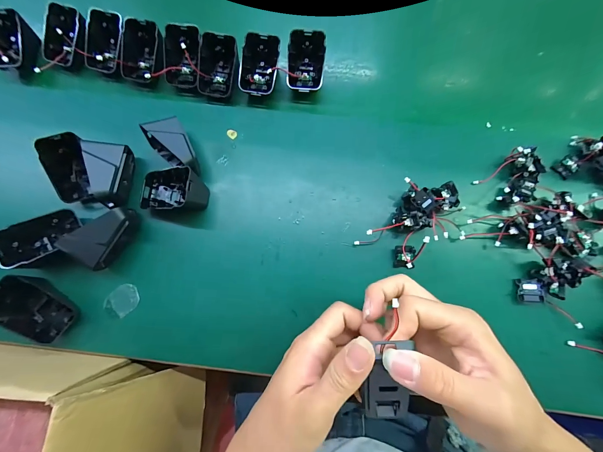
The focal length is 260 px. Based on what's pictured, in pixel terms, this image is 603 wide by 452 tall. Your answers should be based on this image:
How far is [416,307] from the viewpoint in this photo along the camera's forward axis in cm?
18.2

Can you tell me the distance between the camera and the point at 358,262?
0.30 meters

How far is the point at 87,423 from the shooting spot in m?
0.21

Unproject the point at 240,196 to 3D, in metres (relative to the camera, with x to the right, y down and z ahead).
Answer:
(-0.070, -0.034, 0.303)

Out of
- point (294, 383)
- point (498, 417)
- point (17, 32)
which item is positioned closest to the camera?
point (498, 417)

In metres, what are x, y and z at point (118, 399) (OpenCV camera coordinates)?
(-0.164, 0.155, 0.236)

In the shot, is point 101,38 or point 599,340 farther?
point 101,38

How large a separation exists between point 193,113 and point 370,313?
12.50 inches

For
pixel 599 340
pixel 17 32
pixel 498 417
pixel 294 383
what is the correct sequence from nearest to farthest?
pixel 498 417 < pixel 294 383 < pixel 599 340 < pixel 17 32

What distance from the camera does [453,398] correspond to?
0.478ft

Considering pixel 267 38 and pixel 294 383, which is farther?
pixel 267 38

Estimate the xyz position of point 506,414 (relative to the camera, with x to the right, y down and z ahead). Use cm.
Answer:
(10.8, 10.0, 14.0)

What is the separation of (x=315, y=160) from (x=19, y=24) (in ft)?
1.30

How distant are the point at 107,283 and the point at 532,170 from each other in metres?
0.48

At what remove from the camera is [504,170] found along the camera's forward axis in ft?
1.02

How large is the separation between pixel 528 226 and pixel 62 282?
49.0cm

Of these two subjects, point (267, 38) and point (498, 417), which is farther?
point (267, 38)

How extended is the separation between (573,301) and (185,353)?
1.391 feet

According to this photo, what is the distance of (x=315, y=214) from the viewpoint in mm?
298

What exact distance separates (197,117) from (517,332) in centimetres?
45.7

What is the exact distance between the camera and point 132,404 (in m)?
0.25

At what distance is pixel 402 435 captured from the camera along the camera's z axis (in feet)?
1.16

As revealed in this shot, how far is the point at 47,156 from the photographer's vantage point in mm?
276
